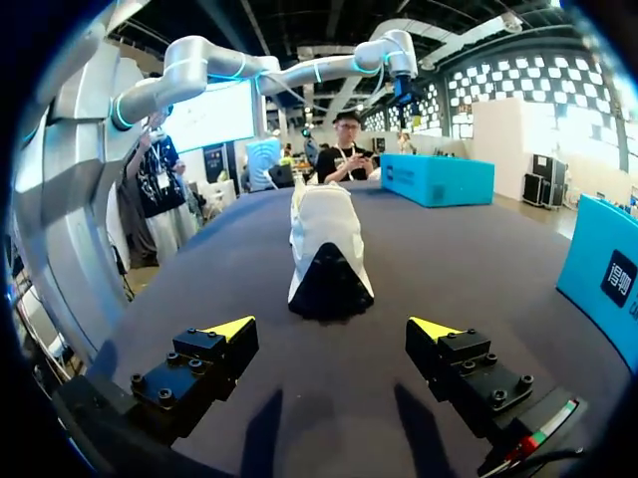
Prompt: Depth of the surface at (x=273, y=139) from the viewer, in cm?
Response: The depth is 290.9 centimetres.

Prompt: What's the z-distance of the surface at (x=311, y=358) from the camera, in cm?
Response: 15.7 centimetres.

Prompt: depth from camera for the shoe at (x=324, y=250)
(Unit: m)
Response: Around 0.173 metres.

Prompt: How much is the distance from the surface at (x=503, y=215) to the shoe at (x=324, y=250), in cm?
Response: They're about 57.9 centimetres apart.

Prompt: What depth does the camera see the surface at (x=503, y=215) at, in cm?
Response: Depth: 45.2 centimetres.

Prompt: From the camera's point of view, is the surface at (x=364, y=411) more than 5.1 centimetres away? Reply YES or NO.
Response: YES

